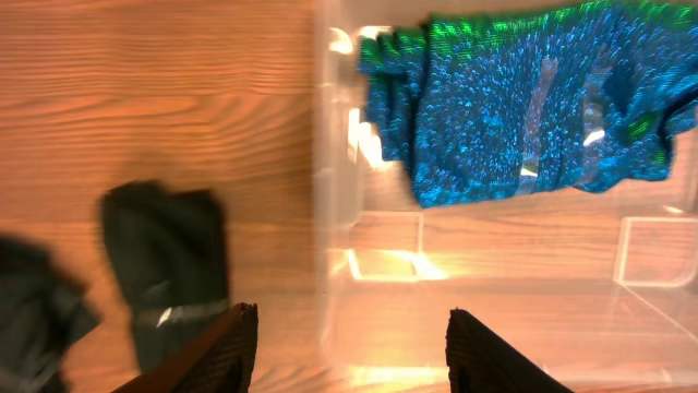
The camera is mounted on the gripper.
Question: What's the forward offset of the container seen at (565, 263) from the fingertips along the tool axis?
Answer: around 225 mm

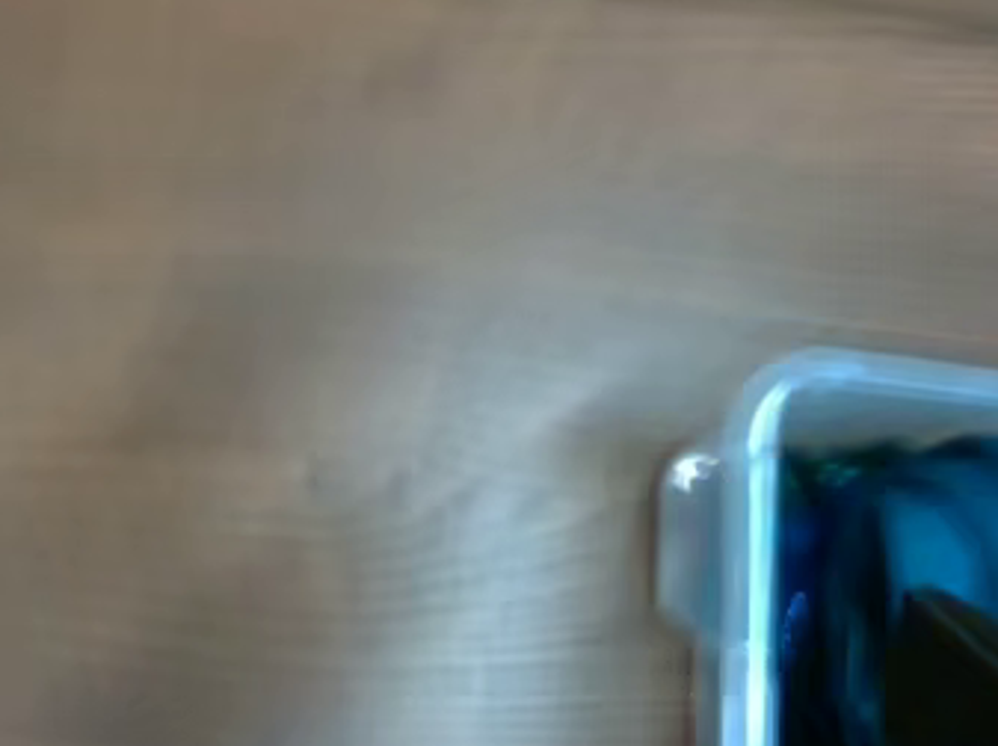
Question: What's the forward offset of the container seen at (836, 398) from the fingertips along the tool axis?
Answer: around 182 mm

